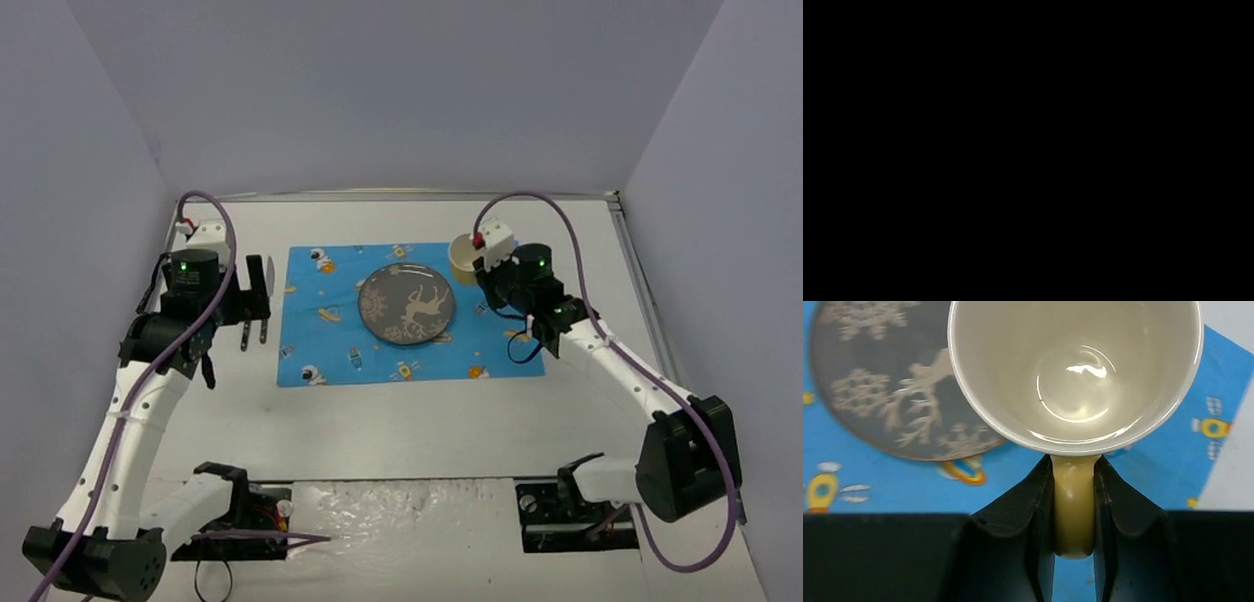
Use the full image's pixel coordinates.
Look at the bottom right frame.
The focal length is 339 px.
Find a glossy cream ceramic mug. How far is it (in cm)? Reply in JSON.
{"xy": [1077, 335], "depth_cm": 15.0}
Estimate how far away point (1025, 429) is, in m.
0.122
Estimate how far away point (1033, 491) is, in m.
0.095
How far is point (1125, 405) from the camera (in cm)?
14.3
